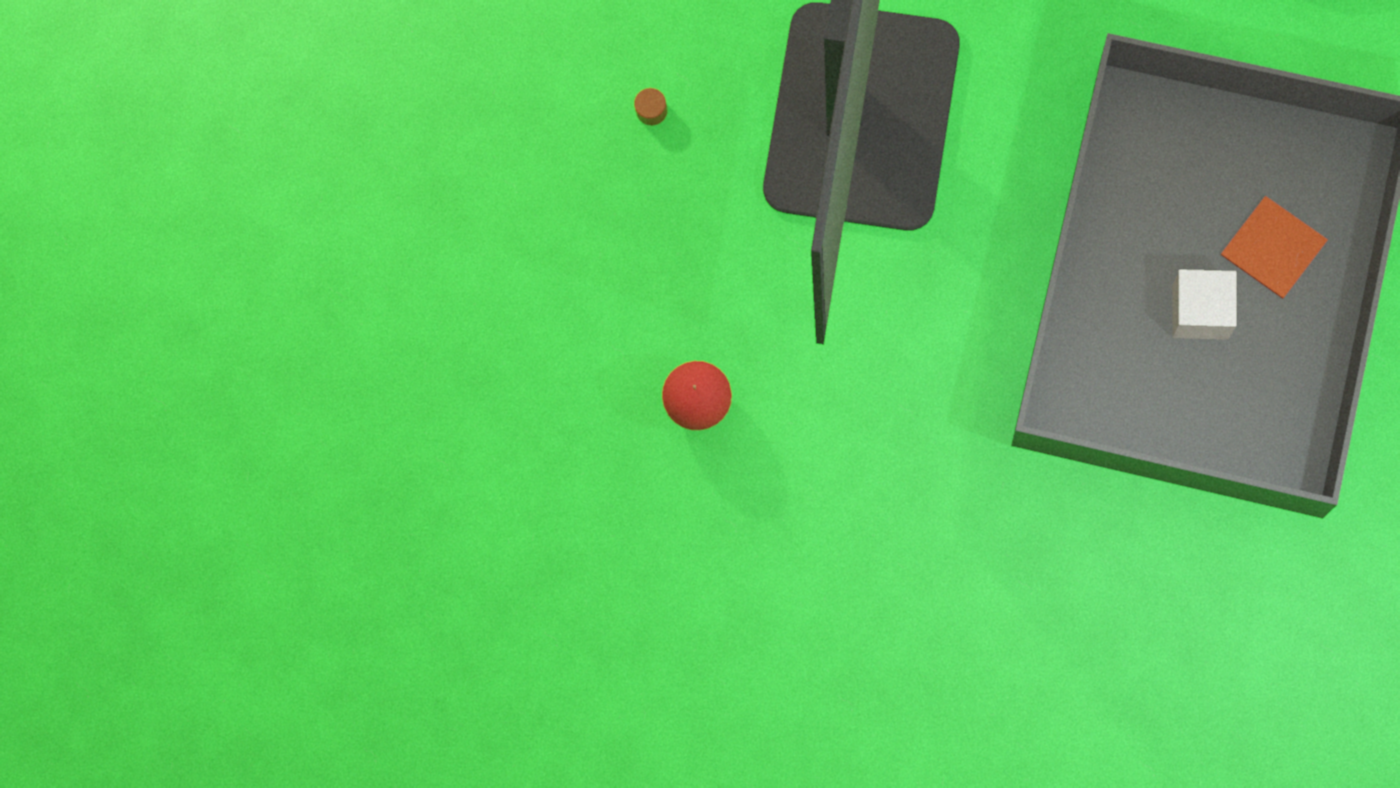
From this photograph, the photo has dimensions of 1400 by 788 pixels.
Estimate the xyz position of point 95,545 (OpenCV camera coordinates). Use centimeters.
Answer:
(-58.5, 14.7, 248.3)

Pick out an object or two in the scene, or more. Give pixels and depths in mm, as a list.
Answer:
- tile (1274,247): 2472 mm
- cube (1204,304): 2415 mm

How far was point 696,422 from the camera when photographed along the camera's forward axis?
7.966 feet

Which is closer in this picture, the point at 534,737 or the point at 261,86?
the point at 534,737

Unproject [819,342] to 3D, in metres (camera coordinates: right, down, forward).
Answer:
(0.111, -0.048, 2.381)

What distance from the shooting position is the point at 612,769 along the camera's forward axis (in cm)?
240.7

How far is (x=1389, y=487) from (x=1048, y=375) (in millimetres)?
336

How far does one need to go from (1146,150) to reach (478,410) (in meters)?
0.70

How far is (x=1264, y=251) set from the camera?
2472 mm

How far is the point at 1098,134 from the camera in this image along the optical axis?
8.242 ft

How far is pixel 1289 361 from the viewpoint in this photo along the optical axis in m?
2.45

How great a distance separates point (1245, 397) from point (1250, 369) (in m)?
0.03

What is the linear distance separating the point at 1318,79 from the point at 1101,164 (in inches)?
8.66

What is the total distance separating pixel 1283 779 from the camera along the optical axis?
2370mm

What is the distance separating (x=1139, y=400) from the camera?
8.045 ft

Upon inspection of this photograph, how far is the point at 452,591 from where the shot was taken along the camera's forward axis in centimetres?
245.3
